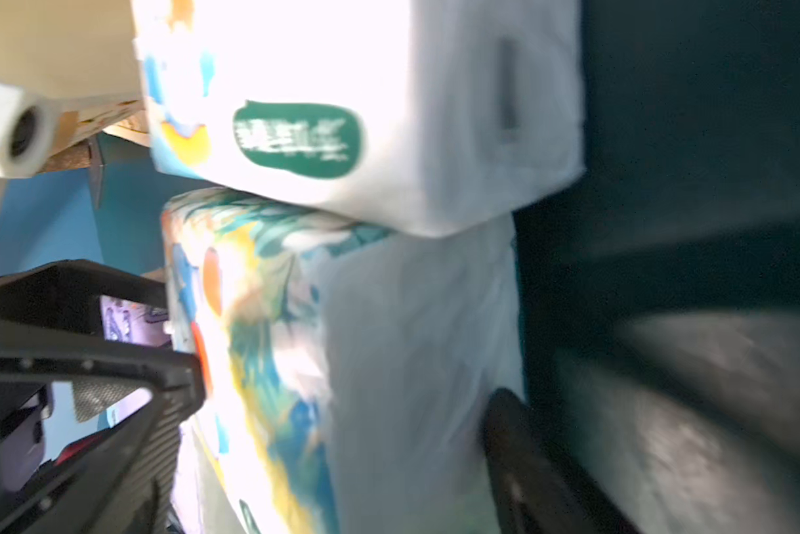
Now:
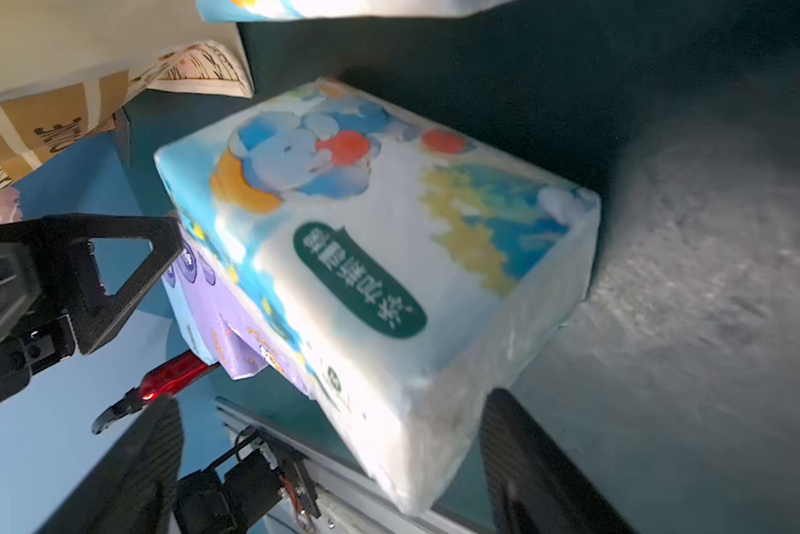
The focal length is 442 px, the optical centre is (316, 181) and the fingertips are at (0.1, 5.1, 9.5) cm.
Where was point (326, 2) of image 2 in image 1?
[270, 184]
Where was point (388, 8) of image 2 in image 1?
[341, 208]
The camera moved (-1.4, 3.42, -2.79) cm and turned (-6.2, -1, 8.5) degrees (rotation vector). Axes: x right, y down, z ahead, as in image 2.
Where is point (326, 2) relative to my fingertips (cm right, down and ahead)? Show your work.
Same point in image 1: (270, 184)
Lens distortion: small, but non-square pixels can throw off triangulation
Estimated depth ~ 12.9 cm
Right of the camera ~ 0.3 cm
Down from the camera ~ -4.8 cm
Offset = (right, down, depth) - fingertips = (0.3, -4.8, 12.9) - (0.1, 5.1, 9.5) = (0.2, -9.9, 3.4) cm
Between the fingers? no
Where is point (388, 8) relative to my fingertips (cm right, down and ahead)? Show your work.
Same point in image 1: (341, 208)
Lens distortion: small, but non-square pixels can throw off triangulation
Estimated depth ~ 11.3 cm
Right of the camera ~ 1.8 cm
Down from the camera ~ -4.1 cm
Offset = (right, down, depth) - fingertips = (1.8, -4.1, 11.3) - (0.1, 5.1, 9.5) = (1.7, -9.2, 1.8) cm
Between the fingers? no
